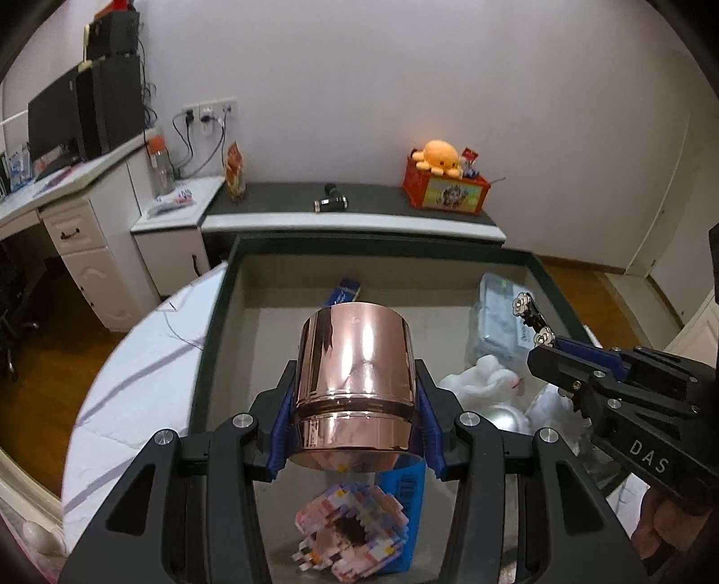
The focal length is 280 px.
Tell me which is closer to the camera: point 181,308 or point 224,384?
point 224,384

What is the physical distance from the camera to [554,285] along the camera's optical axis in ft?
0.68

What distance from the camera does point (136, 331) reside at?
19.1cm

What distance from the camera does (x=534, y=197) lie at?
129.8cm

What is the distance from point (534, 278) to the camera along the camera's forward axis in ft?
0.78

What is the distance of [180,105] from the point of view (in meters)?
0.77

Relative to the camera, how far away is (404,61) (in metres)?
0.79

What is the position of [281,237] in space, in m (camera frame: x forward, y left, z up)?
(0.207, 0.055, 0.045)

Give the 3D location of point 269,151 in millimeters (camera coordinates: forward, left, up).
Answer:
(1012, 348, 602)

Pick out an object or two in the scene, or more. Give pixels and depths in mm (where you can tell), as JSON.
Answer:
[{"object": "white desk", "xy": [68, 216]}, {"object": "white toy", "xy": [481, 382], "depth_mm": 146}, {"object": "low dark-topped cabinet", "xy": [360, 211], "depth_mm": 979}, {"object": "dark-rimmed tray", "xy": [216, 315], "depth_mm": 151}, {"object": "rose-gold metal cup", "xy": [355, 382], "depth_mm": 76}]

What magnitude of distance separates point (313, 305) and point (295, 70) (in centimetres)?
104.5

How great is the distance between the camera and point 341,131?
99.7 centimetres

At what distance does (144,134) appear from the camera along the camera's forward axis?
0.72 meters

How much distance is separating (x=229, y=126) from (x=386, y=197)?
0.73m

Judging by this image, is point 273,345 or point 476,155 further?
point 476,155

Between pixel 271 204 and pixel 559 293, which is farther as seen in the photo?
pixel 271 204

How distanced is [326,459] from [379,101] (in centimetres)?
119.1

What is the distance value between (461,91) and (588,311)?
5.268ft
